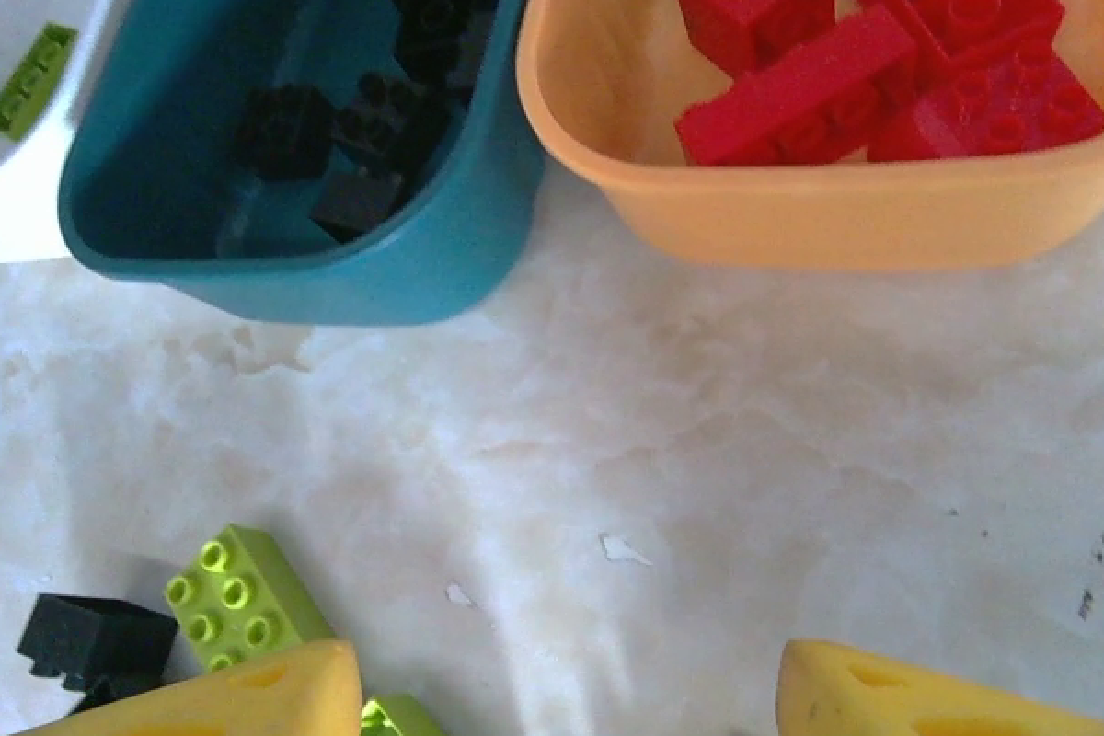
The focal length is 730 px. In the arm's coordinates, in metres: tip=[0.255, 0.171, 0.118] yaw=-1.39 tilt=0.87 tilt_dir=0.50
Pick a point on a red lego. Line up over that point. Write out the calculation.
Red lego: at (751, 8)
Where the gripper would land: (713, 677)
Error right in the picture ≈ 0.032 m
Error up in the picture ≈ 0.182 m
Picture right, in the arm's axes = (cos(yaw), sin(yaw)) = (cos(-1.39), sin(-1.39)) = (0.180, -0.984)
Picture up, in the arm's axes = (-sin(yaw), cos(yaw)) = (0.984, 0.180)
Move = error right * picture right + error up * picture up = 0.032 * (0.180, -0.984) + 0.182 * (0.984, 0.180) = (0.185, 0.001) m
Target = tip + move = (0.255, 0.171) + (0.185, 0.001) = (0.440, 0.172) m
Distance to move = sqrt(0.185^2 + 0.001^2) = 0.185 m
Lined up before the move (within 0.02 m)? 0.185 >= 0.02, so no
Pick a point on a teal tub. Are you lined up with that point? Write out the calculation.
Teal tub: at (157, 203)
Where the gripper would land: (713, 677)
Error right in the picture ≈ -0.188 m
Error up in the picture ≈ 0.168 m
Picture right, in the arm's axes = (cos(yaw), sin(yaw)) = (cos(-1.39), sin(-1.39)) = (0.180, -0.984)
Picture up, in the arm's axes = (-sin(yaw), cos(yaw)) = (0.984, 0.180)
Move = error right * picture right + error up * picture up = -0.188 * (0.180, -0.984) + 0.168 * (0.984, 0.180) = (0.131, 0.215) m
Target = tip + move = (0.255, 0.171) + (0.131, 0.215) = (0.386, 0.386) m
Distance to move = sqrt(0.131^2 + 0.215^2) = 0.252 m
Lined up (within 0.02 m)? 0.252 >= 0.02, so no
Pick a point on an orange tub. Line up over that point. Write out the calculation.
Orange tub: at (608, 65)
Where the gripper would land: (713, 677)
Error right in the picture ≈ -0.014 m
Error up in the picture ≈ 0.185 m
Picture right, in the arm's axes = (cos(yaw), sin(yaw)) = (cos(-1.39), sin(-1.39)) = (0.180, -0.984)
Picture up, in the arm's axes = (-sin(yaw), cos(yaw)) = (0.984, 0.180)
Move = error right * picture right + error up * picture up = -0.014 * (0.180, -0.984) + 0.185 * (0.984, 0.180) = (0.180, 0.047) m
Target = tip + move = (0.255, 0.171) + (0.180, 0.047) = (0.435, 0.218) m
Distance to move = sqrt(0.180^2 + 0.047^2) = 0.186 m
Lined up before the move (within 0.02 m)? 0.186 >= 0.02, so no
